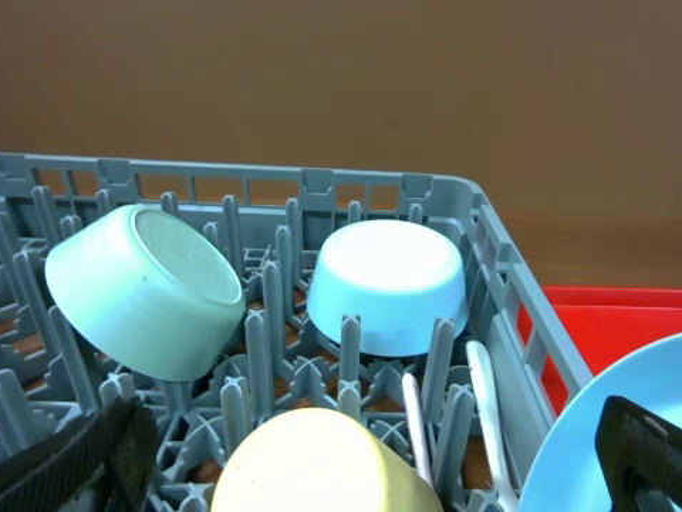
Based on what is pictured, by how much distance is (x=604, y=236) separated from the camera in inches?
21.59

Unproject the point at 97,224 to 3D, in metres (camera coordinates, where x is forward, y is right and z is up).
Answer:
(0.269, -0.136, 0.018)

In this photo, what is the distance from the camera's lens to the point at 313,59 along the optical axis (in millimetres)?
515

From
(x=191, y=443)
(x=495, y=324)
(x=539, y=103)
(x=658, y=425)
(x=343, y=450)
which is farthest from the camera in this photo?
(x=539, y=103)

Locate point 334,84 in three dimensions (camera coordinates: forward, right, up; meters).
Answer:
(0.528, -0.006, 0.195)

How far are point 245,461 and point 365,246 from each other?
0.633 ft

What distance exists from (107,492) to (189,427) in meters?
0.217

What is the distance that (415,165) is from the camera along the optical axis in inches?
22.51

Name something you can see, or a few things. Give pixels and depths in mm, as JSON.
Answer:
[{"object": "cup", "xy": [321, 461], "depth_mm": 142}]

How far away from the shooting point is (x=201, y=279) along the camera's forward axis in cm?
28.1

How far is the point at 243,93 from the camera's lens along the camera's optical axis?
537mm

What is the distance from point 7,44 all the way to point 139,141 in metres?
0.155

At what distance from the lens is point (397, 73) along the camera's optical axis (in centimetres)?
51.8

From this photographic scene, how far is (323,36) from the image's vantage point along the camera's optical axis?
1.648 ft

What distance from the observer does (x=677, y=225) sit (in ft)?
1.922

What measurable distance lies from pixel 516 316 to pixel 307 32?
379mm

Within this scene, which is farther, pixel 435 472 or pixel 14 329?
pixel 14 329

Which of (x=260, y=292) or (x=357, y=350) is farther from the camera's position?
(x=260, y=292)
